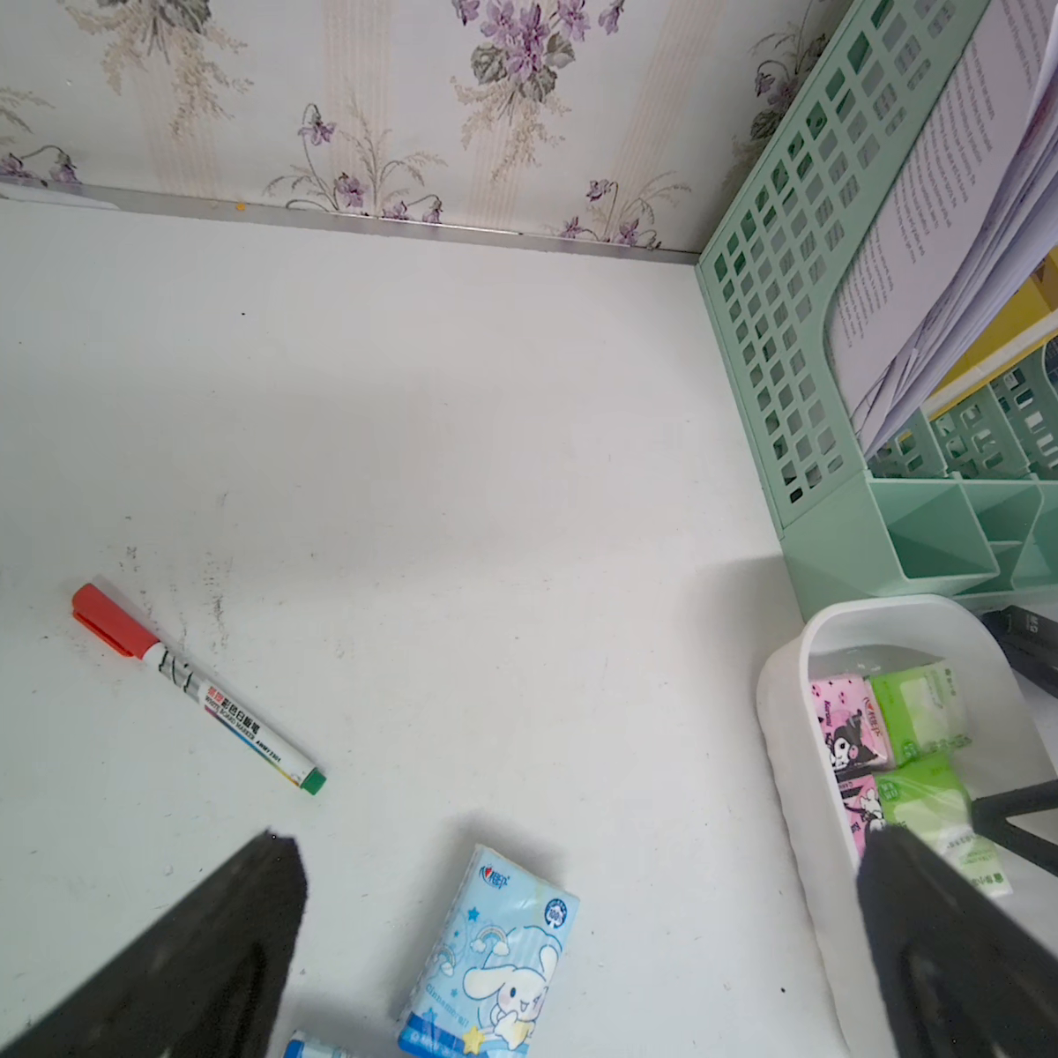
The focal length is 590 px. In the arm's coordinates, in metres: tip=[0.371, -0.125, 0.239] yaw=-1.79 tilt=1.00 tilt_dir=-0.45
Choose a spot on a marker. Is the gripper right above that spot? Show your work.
Marker: pixel (196, 687)
Where the gripper would land: (427, 860)
Error right in the image ≈ -0.116 m
Error up in the image ≈ 0.068 m
Image right, in the arm's axes = (cos(yaw), sin(yaw)) = (cos(-1.79), sin(-1.79)) = (-0.217, -0.976)
Image up, in the arm's axes = (-sin(yaw), cos(yaw)) = (0.976, -0.217)
Move = error right × image right + error up × image up = -0.116 × (-0.217, -0.976) + 0.068 × (0.976, -0.217) = (0.092, 0.098) m
New position = tip + move = (0.371, -0.125) + (0.092, 0.098) = (0.463, -0.027) m
Distance to move = √(0.092² + 0.098²) = 0.134 m
Lined up (within 0.02 m)? 0.134 ≥ 0.02, so no
